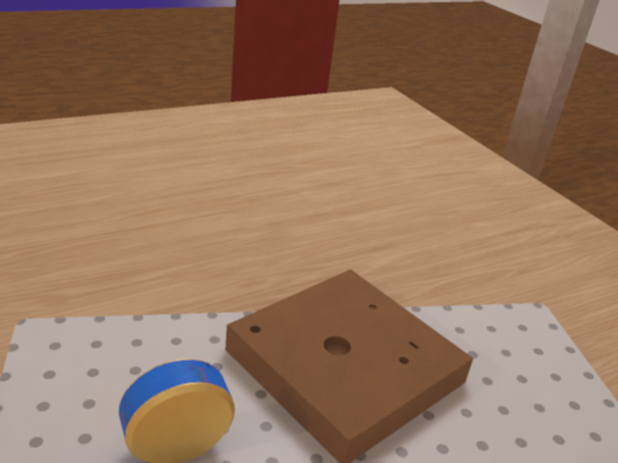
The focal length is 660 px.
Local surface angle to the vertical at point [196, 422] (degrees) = 0
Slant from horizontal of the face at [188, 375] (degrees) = 10
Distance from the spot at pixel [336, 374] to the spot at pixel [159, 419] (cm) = 16.6
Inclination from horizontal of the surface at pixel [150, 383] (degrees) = 29
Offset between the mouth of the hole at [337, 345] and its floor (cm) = 1.0
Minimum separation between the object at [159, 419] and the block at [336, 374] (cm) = 5.4
